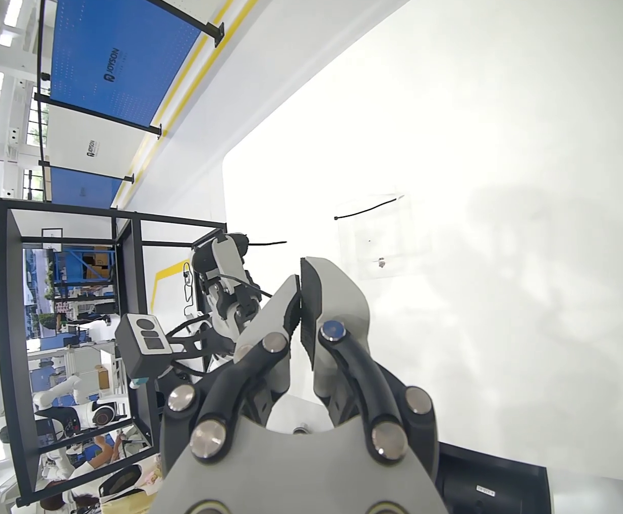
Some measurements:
Tell me the distance from the camera to the white table at (499, 145). I need it in meters. Number only. If something is missing from the image, reply 'unknown'. -> 0.265
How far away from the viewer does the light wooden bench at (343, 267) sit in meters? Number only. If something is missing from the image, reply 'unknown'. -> unknown
Is pixel (148, 480) farther from the camera than pixel (427, 325), or is it the other way around? -> pixel (148, 480)
